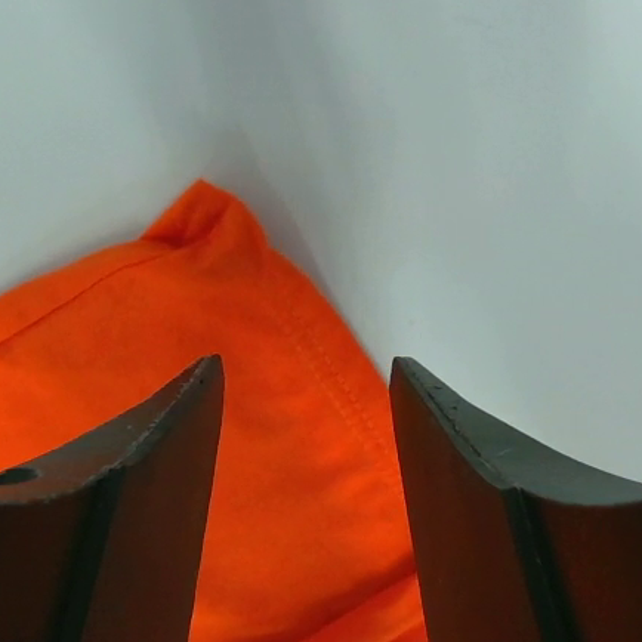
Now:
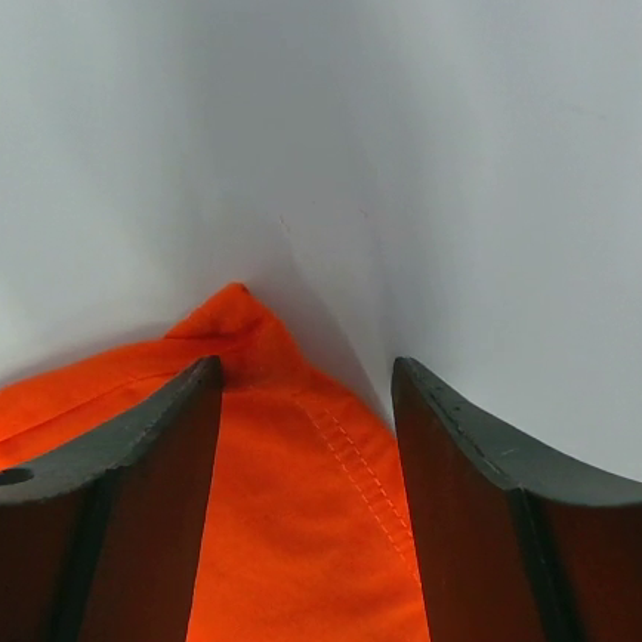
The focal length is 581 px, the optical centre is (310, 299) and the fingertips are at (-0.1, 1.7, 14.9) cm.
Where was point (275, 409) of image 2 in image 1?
[239, 295]
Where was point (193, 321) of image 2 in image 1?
[166, 221]
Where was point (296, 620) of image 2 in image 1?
[264, 502]
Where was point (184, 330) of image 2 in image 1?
[159, 230]
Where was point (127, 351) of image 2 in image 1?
[109, 253]
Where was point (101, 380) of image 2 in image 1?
[87, 278]
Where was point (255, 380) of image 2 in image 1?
[222, 270]
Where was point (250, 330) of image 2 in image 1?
[219, 224]
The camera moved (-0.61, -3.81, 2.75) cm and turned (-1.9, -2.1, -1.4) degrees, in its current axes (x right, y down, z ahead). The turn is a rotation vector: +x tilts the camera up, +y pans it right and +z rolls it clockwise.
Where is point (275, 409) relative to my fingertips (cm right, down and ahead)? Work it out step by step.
Same point in image 1: (239, 295)
Lens distortion: small
With the camera's turn undone = (239, 295) rotated by (1.9, 2.1, 1.4) degrees = (261, 274)
Shift in y = 274 - 409 = -135 px
Pixels from centre = 274 - 299 = -25 px
Depth = (focal length * move down - pixels from centre * move ahead) / shift = (581 * (-3.81) - (-25) * 2.75) / (-135) = (-2213.61 - (-68.75)) / (-135) = -2144.86 / (-135) = 15.9 cm
Right of the camera = (x - centre x) * depth / focal length = (275 - 310) * 15.9 / 581 = -1.0 cm
Down from the camera = (y - centre y) * depth / focal length = (409 - 299) * 15.9 / 581 = 3.0 cm
From the fingertips = (right, down, depth) - fingertips = (-1.0, 3.0, 15.9) - (-0.1, 1.7, 14.9) = (-0.9, 1.3, 1.0) cm
Between the fingers? maybe
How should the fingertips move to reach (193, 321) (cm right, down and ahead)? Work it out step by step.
Same point in image 1: (166, 221)
Lens distortion: small
With the camera's turn undone = (166, 221) rotated by (1.9, 2.1, 1.4) degrees = (190, 199)
Shift in y = 199 - 321 = -122 px
Pixels from centre = 199 - 299 = -100 px
Depth = (focal length * move down - pixels from centre * move ahead) / shift = (581 * (-3.81) - (-100) * 2.75) / (-122) = (-2213.61 - (-275)) / (-122) = -1938.61 / (-122) = 15.9 cm
Right of the camera = (x - centre x) * depth / focal length = (193 - 310) * 15.9 / 581 = -3.2 cm
Down from the camera = (y - centre y) * depth / focal length = (321 - 299) * 15.9 / 581 = 0.6 cm
From the fingertips = (right, down, depth) - fingertips = (-3.2, 0.6, 15.9) - (-0.1, 1.7, 14.9) = (-3.1, -1.1, 1.0) cm
Between the fingers? maybe
